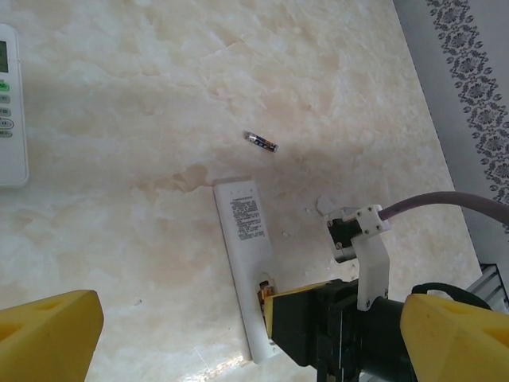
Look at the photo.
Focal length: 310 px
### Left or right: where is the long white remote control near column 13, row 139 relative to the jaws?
left

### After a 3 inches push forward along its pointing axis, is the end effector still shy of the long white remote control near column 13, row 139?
Yes.

